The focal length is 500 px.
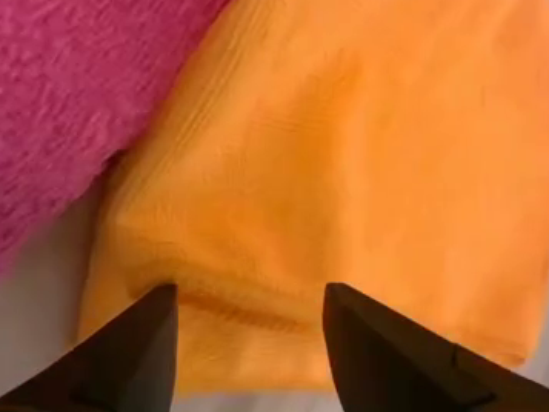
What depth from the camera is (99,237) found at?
0.379 ft

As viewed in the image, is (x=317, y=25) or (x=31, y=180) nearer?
(x=31, y=180)

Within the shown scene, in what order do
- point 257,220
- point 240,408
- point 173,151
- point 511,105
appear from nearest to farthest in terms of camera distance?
1. point 173,151
2. point 257,220
3. point 240,408
4. point 511,105

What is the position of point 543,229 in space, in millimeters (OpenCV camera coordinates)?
(115, 10, 231)

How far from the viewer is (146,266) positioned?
117 millimetres

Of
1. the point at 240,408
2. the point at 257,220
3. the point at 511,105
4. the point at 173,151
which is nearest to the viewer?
the point at 173,151

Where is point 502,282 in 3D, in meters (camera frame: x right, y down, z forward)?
(0.095, 0.032, 0.224)

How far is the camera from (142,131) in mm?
113

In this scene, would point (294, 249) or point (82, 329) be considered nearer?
point (82, 329)

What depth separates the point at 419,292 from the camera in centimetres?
19.3

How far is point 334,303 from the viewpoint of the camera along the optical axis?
102 mm

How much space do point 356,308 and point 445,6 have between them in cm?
11.0

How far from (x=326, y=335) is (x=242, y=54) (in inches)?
2.60

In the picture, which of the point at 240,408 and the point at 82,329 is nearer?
the point at 82,329

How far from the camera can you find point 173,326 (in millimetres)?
90

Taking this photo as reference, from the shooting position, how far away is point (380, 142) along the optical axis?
0.163 m

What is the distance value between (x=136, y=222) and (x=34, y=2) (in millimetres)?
50

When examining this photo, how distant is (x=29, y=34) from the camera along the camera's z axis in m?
0.089

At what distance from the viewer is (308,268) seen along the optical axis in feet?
0.485

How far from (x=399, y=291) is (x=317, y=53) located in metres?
0.093

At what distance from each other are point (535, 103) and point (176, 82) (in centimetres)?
15.1

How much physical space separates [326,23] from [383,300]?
0.095 metres

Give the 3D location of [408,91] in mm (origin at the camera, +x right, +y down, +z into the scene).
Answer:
(42, -36, 166)
